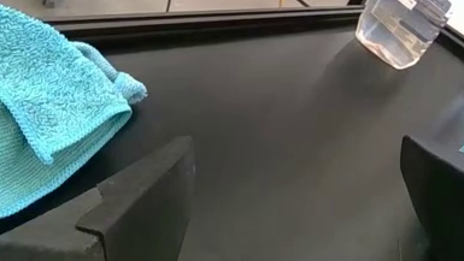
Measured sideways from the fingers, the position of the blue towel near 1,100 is 14.4 centimeters to the left.
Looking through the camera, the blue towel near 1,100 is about 20.0 centimeters away.
